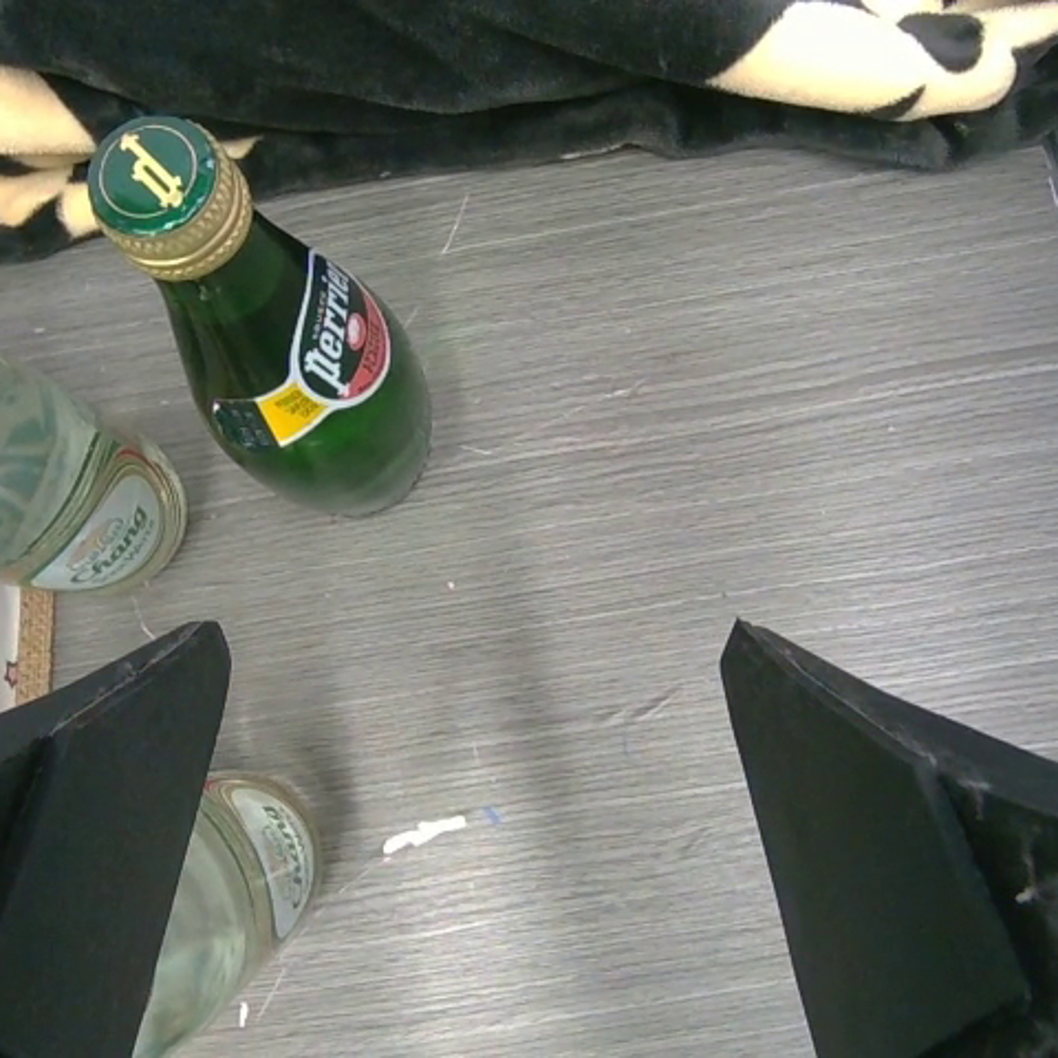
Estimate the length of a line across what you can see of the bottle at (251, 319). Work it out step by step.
Real size ≈ 4.4 cm
Opposite edges: (190, 381), (316, 255)
Size in the image = √((316 − 190)² + (381 − 255)²) = 178 px
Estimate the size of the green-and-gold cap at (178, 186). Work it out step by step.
Real size ≈ 2.6 cm
Opposite edges: (120, 245), (220, 145)
Size in the image = √((220 − 120)² + (245 − 145)²) = 141 px
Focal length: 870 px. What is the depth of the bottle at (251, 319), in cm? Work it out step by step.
Distance from the camera = focal length × real size ÷ size in the image = 870 × 4.4 ÷ 178 = 21.5 cm
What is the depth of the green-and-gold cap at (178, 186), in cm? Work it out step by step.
Distance from the camera = focal length × real size ÷ size in the image = 870 × 2.6 ÷ 141 = 16.0 cm
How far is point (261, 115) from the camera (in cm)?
32.2
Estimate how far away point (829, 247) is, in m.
0.340
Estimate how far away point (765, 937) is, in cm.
30.3
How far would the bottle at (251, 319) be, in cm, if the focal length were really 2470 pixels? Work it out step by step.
Distance from the camera = focal length × real size ÷ size in the image = 2470 × 4.4 ÷ 178 = 61.1 cm
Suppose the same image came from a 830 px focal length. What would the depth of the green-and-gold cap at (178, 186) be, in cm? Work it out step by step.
Distance from the camera = focal length × real size ÷ size in the image = 830 × 2.6 ÷ 141 = 15.3 cm
